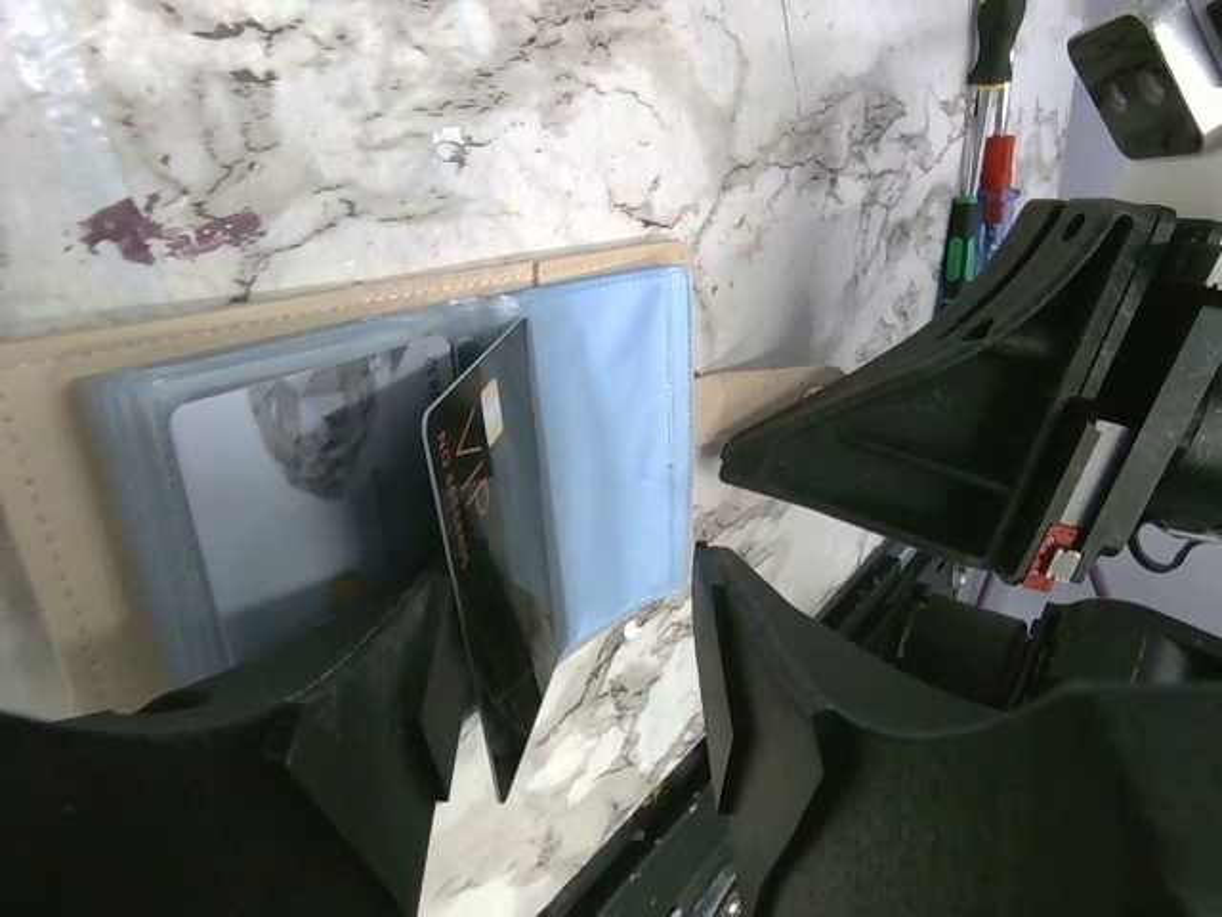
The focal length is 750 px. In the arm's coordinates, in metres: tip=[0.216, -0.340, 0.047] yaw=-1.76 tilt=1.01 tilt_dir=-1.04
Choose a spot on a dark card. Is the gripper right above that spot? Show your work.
Dark card: at (482, 438)
Spot straight below the gripper: (525, 542)
Error right in the image ~ -0.013 m
Error up in the image ~ 0.026 m
Image right, in the arm's axes = (cos(yaw), sin(yaw)) = (cos(-1.76), sin(-1.76)) = (-0.188, -0.982)
Image up, in the arm's axes = (-sin(yaw), cos(yaw)) = (0.982, -0.188)
Move = error right * image right + error up * image up = -0.013 * (-0.188, -0.982) + 0.026 * (0.982, -0.188) = (0.028, 0.008) m
Target = tip + move = (0.216, -0.340) + (0.028, 0.008) = (0.244, -0.332) m
Length of the move = sqrt(0.028**2 + 0.008**2) = 0.029 m
Lined up (within 0.02 m)? 0.029 >= 0.02, so no
